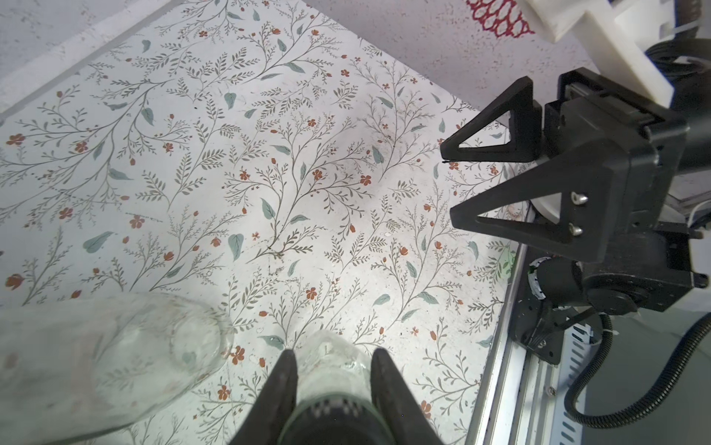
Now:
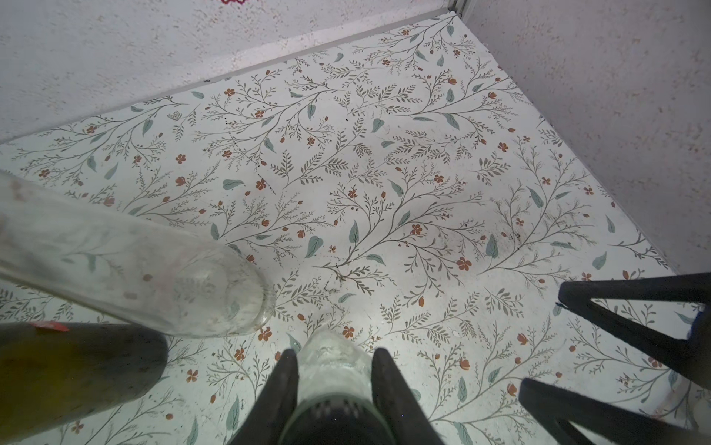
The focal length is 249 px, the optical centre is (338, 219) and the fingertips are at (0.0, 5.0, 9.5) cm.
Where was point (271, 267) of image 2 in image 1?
[204, 292]
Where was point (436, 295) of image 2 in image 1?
[360, 216]
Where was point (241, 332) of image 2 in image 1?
[211, 370]
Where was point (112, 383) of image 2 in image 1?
out of view
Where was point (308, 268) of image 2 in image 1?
[243, 267]
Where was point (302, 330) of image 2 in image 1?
[271, 323]
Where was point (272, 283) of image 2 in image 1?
[215, 304]
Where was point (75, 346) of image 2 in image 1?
out of view
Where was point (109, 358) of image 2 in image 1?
out of view
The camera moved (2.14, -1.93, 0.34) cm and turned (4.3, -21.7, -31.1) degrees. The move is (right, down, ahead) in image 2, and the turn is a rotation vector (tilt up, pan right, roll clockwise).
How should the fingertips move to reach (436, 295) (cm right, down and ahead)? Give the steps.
In image 1: (360, 216)
Lens distortion: small, but non-square pixels can throw off triangulation
Depth by eye: about 32.7 cm
Right of the camera: about 13.0 cm
Down from the camera: about 9.4 cm
Offset = (right, down, depth) - fingertips = (13.0, 9.4, 32.7) - (0.0, 5.0, 9.5) = (13.0, 4.4, 23.2) cm
Is that point where the fingertips would close? no
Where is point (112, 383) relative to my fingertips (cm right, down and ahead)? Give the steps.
In image 1: out of view, so can't triangulate
Depth by eye: about 23.3 cm
Right of the camera: about -21.2 cm
Down from the camera: about 14.4 cm
Offset = (right, down, depth) - fingertips = (-21.2, 14.4, 23.3) - (0.0, 5.0, 9.5) = (-21.2, 9.4, 13.8) cm
Is that point where the fingertips would close? no
